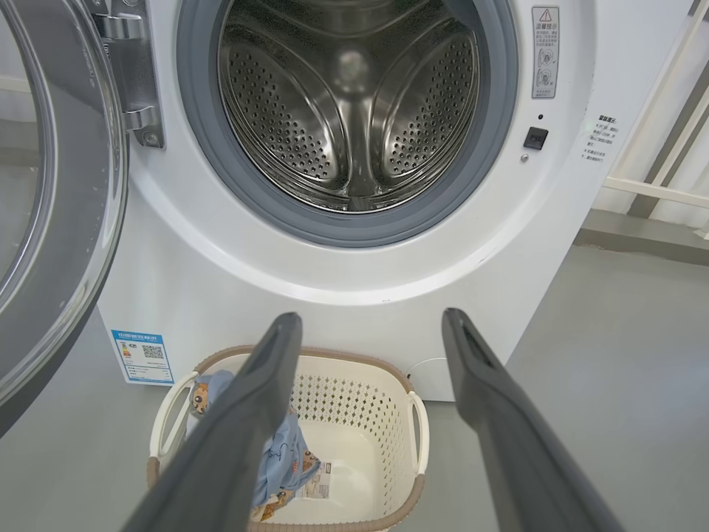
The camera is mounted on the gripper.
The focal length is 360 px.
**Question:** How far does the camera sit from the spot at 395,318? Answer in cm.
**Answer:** Around 49.3 cm

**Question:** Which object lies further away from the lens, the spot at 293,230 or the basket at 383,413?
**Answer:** The basket at 383,413

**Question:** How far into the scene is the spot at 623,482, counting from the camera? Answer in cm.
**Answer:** Around 54.0 cm

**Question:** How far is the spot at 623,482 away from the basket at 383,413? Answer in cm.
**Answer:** Around 40.3 cm

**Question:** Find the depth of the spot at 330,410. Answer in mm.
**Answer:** Around 558 mm

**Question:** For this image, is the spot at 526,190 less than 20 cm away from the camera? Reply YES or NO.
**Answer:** NO

